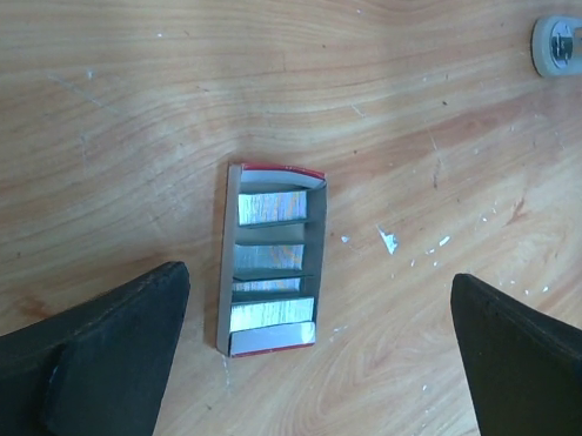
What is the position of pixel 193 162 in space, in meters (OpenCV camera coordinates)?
(-0.033, -0.019, 0.157)

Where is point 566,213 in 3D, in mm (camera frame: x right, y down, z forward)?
(198, -3, 318)

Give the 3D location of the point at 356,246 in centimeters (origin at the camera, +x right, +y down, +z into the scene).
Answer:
(2.9, 1.3, 20.3)

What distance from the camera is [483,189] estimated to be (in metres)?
0.256

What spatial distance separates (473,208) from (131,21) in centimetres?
19.4

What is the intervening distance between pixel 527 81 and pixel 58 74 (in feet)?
0.845

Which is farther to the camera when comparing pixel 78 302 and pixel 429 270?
pixel 429 270

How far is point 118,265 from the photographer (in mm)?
146

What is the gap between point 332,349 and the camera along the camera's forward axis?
200mm

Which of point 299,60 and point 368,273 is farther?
point 368,273

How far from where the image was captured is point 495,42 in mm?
251

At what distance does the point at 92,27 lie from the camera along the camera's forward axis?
0.136m

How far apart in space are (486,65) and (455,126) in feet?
0.145

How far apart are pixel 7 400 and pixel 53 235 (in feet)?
0.247

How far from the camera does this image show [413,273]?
0.227 m

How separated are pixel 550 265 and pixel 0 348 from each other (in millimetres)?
328

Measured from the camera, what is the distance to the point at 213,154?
0.526 ft

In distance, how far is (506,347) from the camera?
10.0 centimetres

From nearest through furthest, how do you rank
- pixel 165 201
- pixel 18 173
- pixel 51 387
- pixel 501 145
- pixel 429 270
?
1. pixel 51 387
2. pixel 18 173
3. pixel 165 201
4. pixel 429 270
5. pixel 501 145

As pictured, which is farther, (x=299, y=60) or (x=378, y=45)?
(x=378, y=45)

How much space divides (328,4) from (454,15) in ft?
0.274

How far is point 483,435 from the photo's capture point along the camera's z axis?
11.3cm

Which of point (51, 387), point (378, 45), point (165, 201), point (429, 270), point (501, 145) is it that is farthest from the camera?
point (501, 145)
